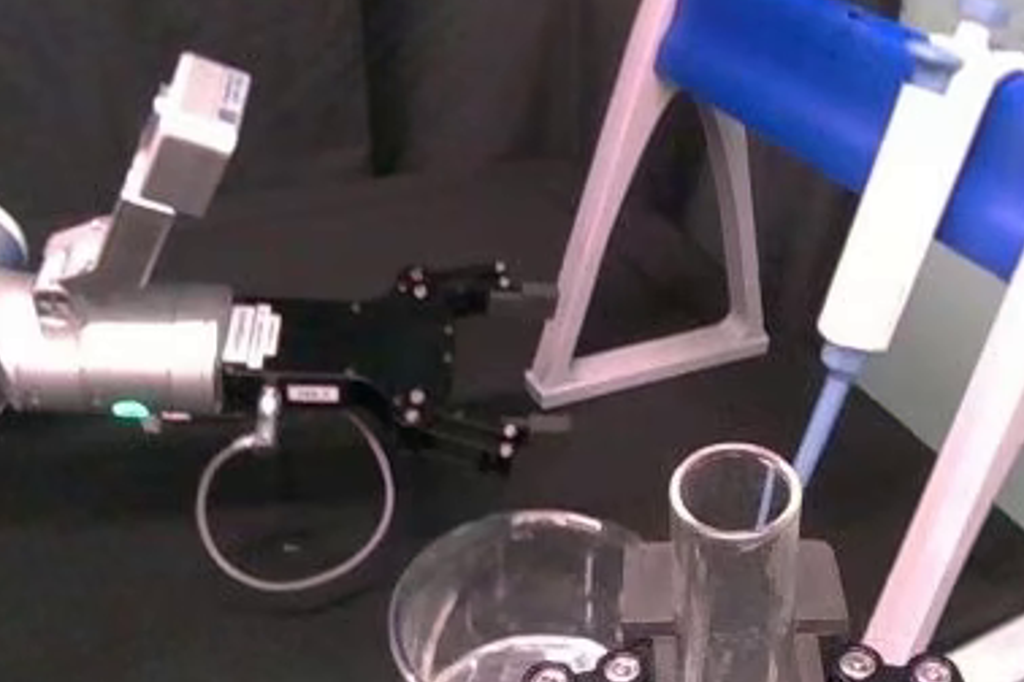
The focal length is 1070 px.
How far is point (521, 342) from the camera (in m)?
0.700
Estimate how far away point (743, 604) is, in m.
0.133
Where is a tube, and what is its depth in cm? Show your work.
Location: (738, 558)
Edges: (675, 618), (792, 618)
Span in the image = 792 - 675 = 117 px
Physical span ≈ 1.5 cm
Depth = focal length * physical span / span in the image = 1070 * 1.5 / 117 = 13.7 cm
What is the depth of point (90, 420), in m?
0.589
